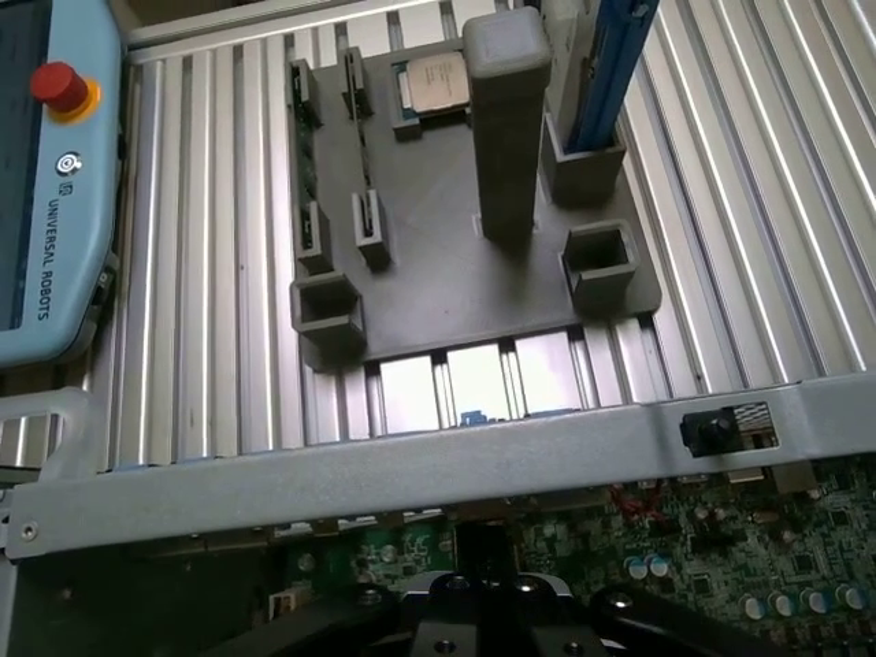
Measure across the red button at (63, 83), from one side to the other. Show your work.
Real span ≈ 2.8 cm
Opposite edges: (44, 103), (74, 72)
Apparent span = √((74 − 44)² + (103 − 72)²) = 43 px
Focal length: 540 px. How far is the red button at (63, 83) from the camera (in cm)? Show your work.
Depth = focal length × real span ÷ apparent span = 540 × 2.8 ÷ 43 = 35.2 cm
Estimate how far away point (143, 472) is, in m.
0.130
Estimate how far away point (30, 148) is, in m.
0.346
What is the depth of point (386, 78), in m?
0.365
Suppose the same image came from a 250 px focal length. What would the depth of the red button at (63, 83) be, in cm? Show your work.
Depth = focal length × real span ÷ apparent span = 250 × 2.8 ÷ 43 = 16.3 cm
